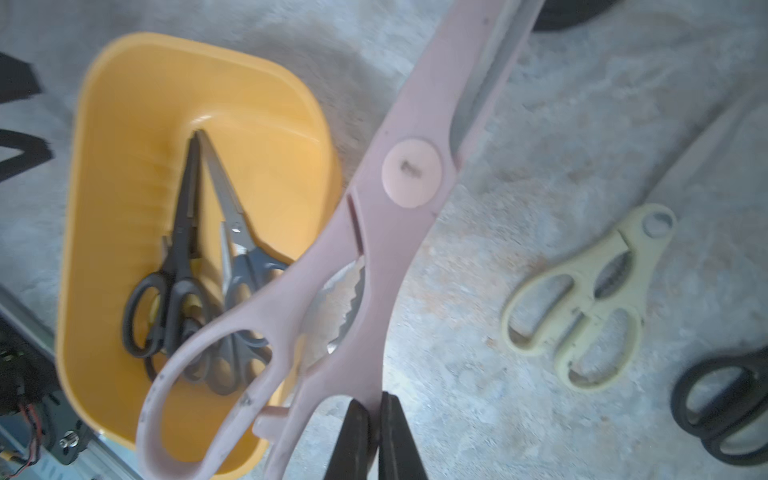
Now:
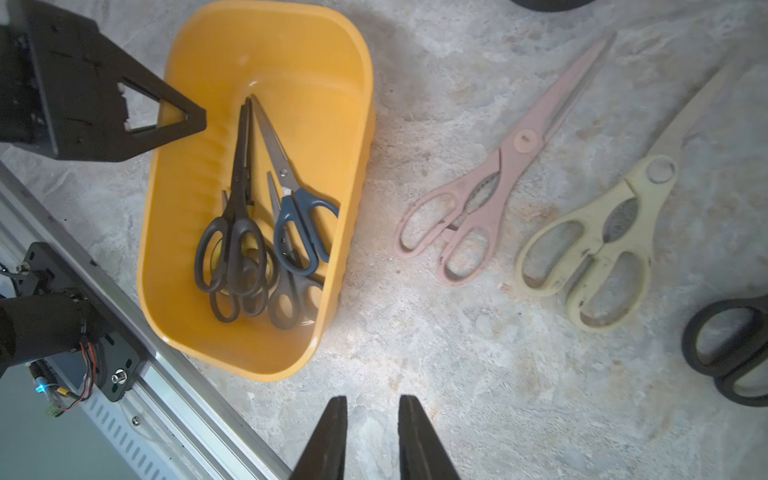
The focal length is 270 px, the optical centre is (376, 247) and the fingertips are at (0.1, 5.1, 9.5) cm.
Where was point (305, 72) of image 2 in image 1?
[258, 113]
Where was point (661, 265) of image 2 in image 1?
[652, 320]
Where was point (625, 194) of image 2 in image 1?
[619, 248]
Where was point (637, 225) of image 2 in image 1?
[630, 281]
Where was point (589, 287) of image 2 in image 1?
[578, 346]
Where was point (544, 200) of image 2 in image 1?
[531, 249]
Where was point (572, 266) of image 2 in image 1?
[561, 326]
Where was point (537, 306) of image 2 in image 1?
[523, 361]
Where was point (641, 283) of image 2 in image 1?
[632, 343]
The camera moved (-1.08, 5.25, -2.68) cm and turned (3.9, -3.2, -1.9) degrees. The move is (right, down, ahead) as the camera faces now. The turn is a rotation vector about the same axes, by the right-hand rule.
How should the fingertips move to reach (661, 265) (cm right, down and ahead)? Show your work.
Same point in image 1: (652, 320)
Lens distortion: small
Corrected for the turn = (652, 320) rotated by (-3.9, 3.2, 1.9) degrees = (689, 356)
Shift in y = 356 - 265 = 91 px
Pixels from centre = 356 - 247 = 109 px
Depth = (focal length * move down - pixels from centre * move ahead) / shift = (270 * 5.25 - 109 * (-2.68)) / 91 = (1417.5 - (-292.12)) / 91 = 1709.62 / 91 = 18.8 cm
Right of the camera ~ 20.0 cm
Down from the camera ~ 1.2 cm
Offset = (right, down, depth) - fingertips = (20.0, 1.2, 18.8) - (0.1, 5.1, 9.5) = (19.9, -3.9, 9.3) cm
Between the fingers? no
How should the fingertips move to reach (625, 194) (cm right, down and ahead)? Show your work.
Same point in image 1: (619, 248)
Lens distortion: small
Corrected for the turn = (619, 248) rotated by (-3.9, 3.2, 1.9) degrees = (648, 276)
Shift in y = 276 - 194 = 82 px
Pixels from centre = 276 - 247 = 29 px
Depth = (focal length * move down - pixels from centre * move ahead) / shift = (270 * 5.25 - 29 * (-2.68)) / 82 = (1417.5 - (-77.72)) / 82 = 1495.22 / 82 = 18.2 cm
Right of the camera ~ 16.9 cm
Down from the camera ~ -3.4 cm
Offset = (right, down, depth) - fingertips = (16.9, -3.4, 18.2) - (0.1, 5.1, 9.5) = (16.8, -8.5, 8.7) cm
Between the fingers? no
